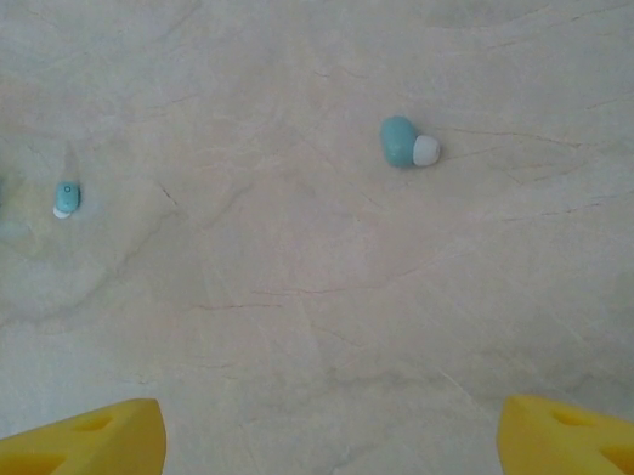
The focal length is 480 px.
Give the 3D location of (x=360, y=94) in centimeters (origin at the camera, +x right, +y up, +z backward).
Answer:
(2.0, 6.7, -22.3)

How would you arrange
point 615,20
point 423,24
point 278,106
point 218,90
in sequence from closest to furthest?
point 615,20, point 423,24, point 278,106, point 218,90

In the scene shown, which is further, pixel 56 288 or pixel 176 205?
pixel 56 288

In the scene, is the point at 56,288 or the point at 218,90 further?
the point at 56,288

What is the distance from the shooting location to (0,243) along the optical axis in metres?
0.413

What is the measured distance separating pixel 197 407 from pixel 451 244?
16.4 cm

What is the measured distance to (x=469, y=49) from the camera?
0.640 feet

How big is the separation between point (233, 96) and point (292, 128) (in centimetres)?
4.9

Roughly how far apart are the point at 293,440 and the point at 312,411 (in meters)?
0.018

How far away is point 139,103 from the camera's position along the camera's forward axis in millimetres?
320

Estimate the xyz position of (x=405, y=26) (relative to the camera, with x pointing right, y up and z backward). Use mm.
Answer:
(40, 95, -213)

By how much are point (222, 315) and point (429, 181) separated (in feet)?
0.427

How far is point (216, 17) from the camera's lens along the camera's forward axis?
0.286 metres

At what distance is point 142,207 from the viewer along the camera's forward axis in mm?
306

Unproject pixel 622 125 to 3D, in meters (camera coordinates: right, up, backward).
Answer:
(0.105, 0.038, -0.161)

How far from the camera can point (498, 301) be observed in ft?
0.584

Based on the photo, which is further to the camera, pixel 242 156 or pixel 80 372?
pixel 80 372

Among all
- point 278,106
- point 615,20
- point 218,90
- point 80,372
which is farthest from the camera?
point 80,372

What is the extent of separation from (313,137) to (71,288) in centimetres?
22.3

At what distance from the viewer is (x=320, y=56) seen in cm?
23.9

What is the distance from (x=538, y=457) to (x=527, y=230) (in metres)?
0.113

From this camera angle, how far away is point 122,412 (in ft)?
0.272

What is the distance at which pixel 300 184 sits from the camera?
237 millimetres
